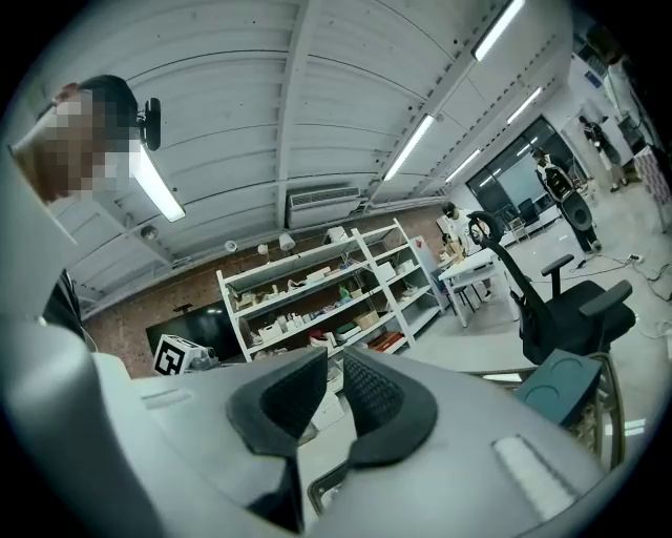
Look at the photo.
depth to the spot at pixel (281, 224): 2.58 m.
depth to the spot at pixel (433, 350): 1.65 m.
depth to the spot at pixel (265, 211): 2.33 m.
